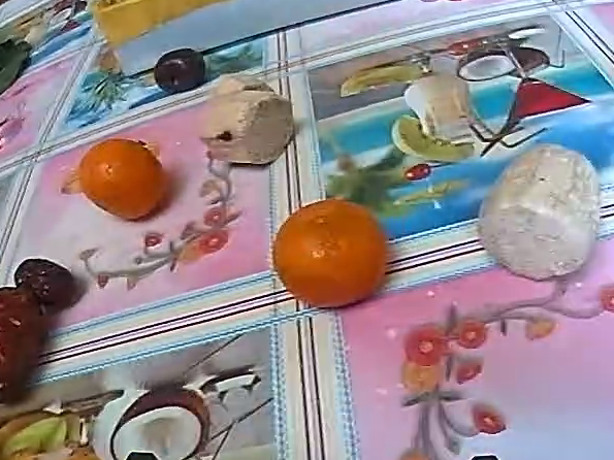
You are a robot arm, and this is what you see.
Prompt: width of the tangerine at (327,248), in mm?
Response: 34 mm

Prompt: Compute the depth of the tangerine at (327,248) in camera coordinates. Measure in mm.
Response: 179 mm

